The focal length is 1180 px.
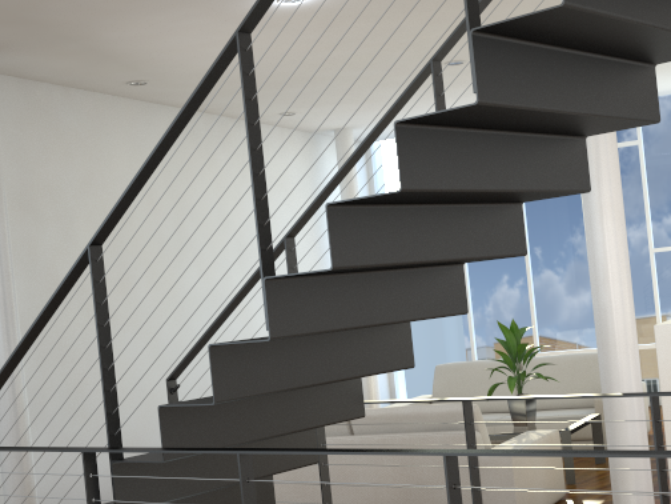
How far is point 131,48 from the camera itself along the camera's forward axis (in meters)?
5.83

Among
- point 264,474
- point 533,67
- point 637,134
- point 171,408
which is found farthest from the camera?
point 637,134

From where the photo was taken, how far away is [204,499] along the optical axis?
4.20 m

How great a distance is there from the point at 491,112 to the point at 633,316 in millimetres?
1688

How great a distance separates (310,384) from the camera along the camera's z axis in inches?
142

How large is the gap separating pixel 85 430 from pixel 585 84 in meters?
4.13

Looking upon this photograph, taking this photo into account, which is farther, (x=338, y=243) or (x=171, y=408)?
(x=171, y=408)

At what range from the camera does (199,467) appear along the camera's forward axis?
153 inches

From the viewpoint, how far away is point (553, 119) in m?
3.06

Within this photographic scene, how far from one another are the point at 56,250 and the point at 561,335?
4666 mm

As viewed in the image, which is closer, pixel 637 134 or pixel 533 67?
pixel 533 67

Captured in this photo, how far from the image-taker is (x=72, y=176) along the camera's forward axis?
655cm

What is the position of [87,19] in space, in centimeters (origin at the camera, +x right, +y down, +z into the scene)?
(-108, -101, 519)

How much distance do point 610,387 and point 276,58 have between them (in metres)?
2.93

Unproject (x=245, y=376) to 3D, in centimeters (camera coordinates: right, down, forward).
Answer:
(-26, 36, 340)

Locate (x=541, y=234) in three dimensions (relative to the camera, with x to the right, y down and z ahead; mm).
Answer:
(1685, -146, 9619)

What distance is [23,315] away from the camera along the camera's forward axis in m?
6.06

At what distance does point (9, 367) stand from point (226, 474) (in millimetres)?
814

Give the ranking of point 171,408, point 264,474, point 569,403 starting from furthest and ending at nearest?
point 569,403 > point 264,474 > point 171,408

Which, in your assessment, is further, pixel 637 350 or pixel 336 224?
pixel 637 350

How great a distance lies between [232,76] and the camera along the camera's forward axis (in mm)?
6762

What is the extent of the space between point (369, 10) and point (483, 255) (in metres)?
2.32

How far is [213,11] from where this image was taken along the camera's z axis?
5263 mm
